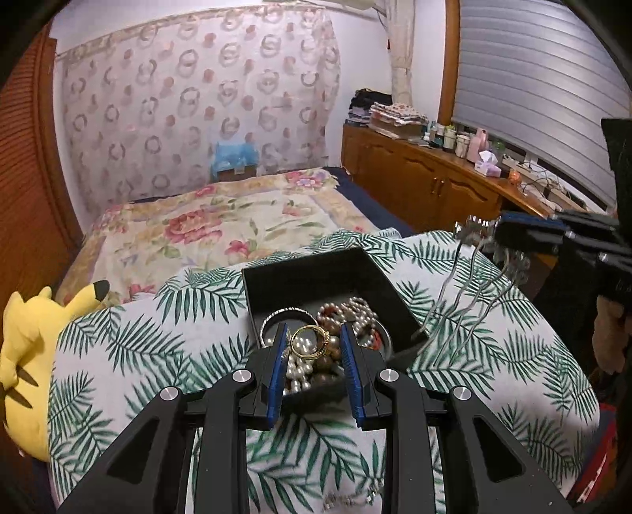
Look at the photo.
Q1. Give me the range from the camera to the spot at [285, 119]. No need to be exact.
A1. Around 1703 millimeters

Q2. How far is the black box at [316, 273] from me, looking through this camera? No need to be exact.
A2. Around 252 millimeters

Q3. please estimate depth for the floral bed cover at [221, 229]
No need to be exact.
A3. Around 906 millimeters

Q4. how far away is the palm-leaf cloth at [138, 356] from the camera in this shot
No need to be exact.
A4. Around 196 millimeters

Q5. Please compute the straight-line distance between the spot at [181, 91] and the floral bed cover at [221, 229]. No need to be exact.
A5. Around 1338 millimeters

Q6. how far past the spot at [441, 319] is the cluttered wooden cabinet at [427, 174], depth-wise
No need to be exact.
A6. Around 1051 millimeters

Q7. Now find how far the black box at [316, 273] is from the cluttered wooden cabinet at [427, 174]. No need to be exact.
A7. Around 1392 millimeters

